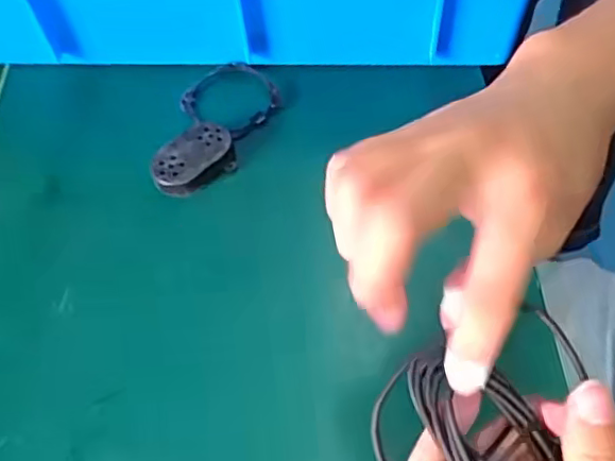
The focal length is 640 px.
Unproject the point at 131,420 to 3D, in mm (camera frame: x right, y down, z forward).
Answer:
(-87, 95, 340)

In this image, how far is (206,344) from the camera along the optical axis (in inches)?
14.31

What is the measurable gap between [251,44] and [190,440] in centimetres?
26.3

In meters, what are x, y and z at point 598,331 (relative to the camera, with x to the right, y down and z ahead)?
(0.221, 0.077, 0.459)

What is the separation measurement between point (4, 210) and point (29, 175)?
0.029m

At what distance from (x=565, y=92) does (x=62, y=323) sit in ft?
0.930

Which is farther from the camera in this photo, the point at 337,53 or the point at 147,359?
the point at 337,53

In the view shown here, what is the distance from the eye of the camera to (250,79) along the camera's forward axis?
0.460 m

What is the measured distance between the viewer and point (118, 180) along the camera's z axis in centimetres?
43.1

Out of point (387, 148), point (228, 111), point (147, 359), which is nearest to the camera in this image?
point (387, 148)

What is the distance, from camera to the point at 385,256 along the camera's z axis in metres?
0.202

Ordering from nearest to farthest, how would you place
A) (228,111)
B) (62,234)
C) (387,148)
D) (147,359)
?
(387,148) < (147,359) < (62,234) < (228,111)

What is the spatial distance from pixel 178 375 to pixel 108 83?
232 mm

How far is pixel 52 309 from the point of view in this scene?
14.69 inches

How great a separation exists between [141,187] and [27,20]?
13.1 centimetres

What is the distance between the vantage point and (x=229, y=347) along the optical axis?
36.4cm

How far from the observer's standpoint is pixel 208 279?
384 mm

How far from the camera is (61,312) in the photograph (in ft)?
1.219

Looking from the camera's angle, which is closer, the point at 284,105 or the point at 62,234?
the point at 62,234

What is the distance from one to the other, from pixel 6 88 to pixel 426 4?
0.296 meters

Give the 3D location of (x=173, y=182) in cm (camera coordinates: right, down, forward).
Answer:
(-7.9, -3.0, 40.4)

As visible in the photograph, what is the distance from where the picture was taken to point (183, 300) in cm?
37.6

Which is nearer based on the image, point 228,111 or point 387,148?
point 387,148
